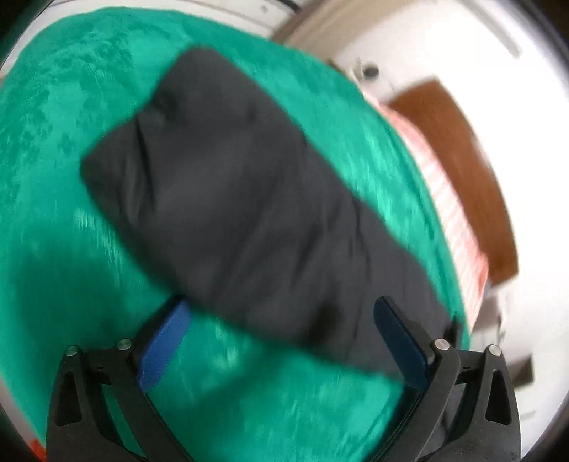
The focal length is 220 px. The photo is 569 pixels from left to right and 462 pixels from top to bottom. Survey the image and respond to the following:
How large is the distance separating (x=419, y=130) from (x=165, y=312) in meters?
1.90

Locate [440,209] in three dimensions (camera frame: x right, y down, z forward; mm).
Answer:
(924, -143, 1017)

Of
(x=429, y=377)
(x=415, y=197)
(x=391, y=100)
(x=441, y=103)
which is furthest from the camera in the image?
(x=391, y=100)

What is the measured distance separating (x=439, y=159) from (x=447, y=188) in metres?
0.31

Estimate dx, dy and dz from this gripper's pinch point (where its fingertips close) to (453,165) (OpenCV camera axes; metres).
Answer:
(1.333, -0.563, 1.110)

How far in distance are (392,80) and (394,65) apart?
161mm

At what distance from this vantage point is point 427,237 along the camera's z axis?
16.65 inches

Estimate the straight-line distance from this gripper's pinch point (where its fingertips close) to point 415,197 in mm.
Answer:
496

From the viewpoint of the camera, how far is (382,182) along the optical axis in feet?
0.96

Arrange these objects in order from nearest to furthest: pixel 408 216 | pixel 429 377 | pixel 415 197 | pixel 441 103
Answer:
pixel 429 377 → pixel 408 216 → pixel 415 197 → pixel 441 103

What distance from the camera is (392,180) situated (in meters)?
0.34

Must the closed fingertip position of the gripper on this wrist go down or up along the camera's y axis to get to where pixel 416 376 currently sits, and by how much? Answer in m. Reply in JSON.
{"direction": "down", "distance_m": 0.019}

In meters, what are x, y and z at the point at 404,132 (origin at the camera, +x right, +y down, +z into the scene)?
(0.858, -0.709, 1.232)

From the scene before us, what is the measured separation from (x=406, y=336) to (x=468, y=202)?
6.072ft

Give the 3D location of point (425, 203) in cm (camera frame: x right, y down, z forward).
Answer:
(41.8, -8.8, 52.9)

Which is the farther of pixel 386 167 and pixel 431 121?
pixel 431 121

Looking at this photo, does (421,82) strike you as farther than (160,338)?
Yes

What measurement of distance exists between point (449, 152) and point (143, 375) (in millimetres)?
1922

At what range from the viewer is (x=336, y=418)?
4.47 inches

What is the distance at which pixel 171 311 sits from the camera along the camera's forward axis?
89 millimetres

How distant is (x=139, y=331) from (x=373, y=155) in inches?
14.53

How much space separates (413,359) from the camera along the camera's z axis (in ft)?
0.21

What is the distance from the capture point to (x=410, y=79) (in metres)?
1.28

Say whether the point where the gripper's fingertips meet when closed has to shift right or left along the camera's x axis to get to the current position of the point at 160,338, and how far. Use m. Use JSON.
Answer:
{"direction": "left", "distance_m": 0.049}

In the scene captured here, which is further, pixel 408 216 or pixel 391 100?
pixel 391 100

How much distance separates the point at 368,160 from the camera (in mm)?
288

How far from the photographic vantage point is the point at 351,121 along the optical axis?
0.33 metres
